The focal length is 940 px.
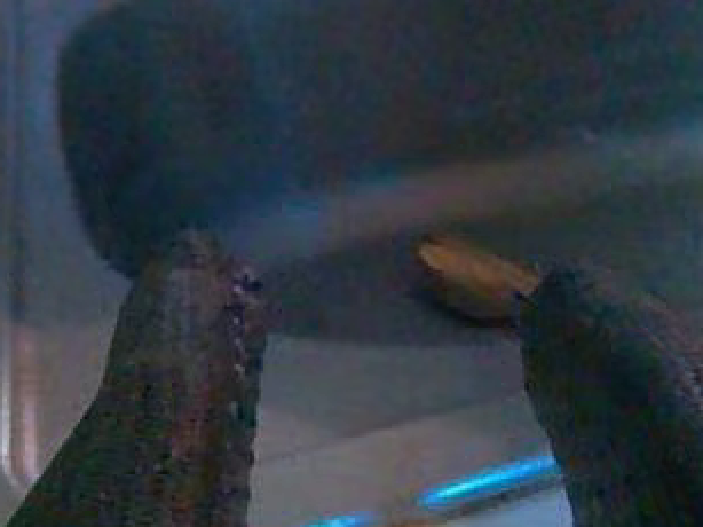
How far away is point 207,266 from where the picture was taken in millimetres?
92

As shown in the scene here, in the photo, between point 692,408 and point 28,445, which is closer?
point 692,408

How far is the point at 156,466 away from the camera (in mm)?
66

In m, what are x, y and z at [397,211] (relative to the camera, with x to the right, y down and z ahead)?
(0.026, -0.029, 0.542)

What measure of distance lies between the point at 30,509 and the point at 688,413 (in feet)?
0.16

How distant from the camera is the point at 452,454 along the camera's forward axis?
0.551 ft

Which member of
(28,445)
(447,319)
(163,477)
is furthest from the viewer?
(447,319)

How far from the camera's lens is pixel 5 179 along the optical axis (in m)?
0.28

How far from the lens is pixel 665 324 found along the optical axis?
0.09 metres

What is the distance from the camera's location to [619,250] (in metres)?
0.52

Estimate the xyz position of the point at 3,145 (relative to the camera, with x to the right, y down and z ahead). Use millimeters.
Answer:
(-114, -38, 299)

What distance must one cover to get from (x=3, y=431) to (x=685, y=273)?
16.14 inches

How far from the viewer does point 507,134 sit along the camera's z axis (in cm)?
55.7

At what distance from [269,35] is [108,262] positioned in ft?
0.90

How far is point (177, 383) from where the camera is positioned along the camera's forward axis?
2.89 inches

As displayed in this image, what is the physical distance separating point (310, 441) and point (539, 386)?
82mm

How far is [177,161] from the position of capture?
46.4cm

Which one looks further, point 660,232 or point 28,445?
point 660,232

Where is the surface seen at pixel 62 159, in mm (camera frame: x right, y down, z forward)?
(-92, -32, 291)

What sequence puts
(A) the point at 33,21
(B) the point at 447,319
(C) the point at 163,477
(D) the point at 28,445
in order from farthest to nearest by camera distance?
(B) the point at 447,319
(A) the point at 33,21
(D) the point at 28,445
(C) the point at 163,477

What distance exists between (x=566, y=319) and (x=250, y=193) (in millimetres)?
425

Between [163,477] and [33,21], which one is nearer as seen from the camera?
[163,477]

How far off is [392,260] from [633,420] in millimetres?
442
